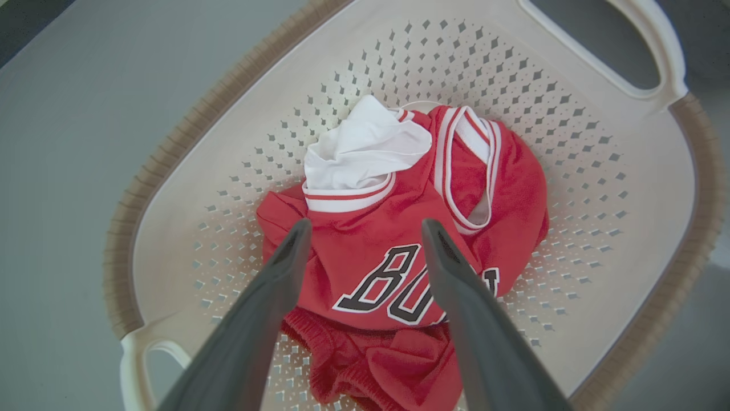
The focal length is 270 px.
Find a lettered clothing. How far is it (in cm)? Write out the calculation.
Location: (513, 206)
Endpoints: (312, 391), (462, 106)
Apparent size = √((462 − 312)² + (391 − 106)²) = 322 px
Real size ≈ 24.8 cm
Depth = focal length × real size / apparent size = 270 × 24.8 / 322 = 20.8 cm
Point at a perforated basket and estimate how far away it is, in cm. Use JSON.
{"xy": [513, 86], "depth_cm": 20.4}
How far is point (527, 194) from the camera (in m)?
0.22
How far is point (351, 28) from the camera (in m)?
0.16
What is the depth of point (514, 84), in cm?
20.1
